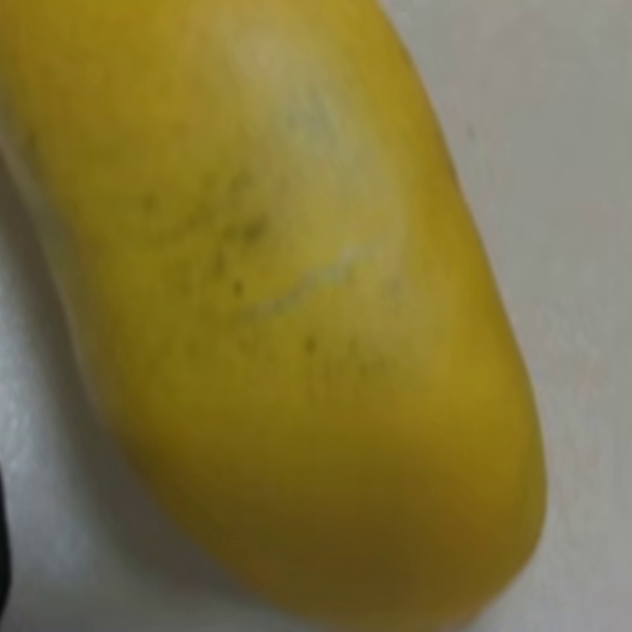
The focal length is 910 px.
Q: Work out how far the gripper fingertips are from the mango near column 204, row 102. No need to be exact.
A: about 5 centimetres
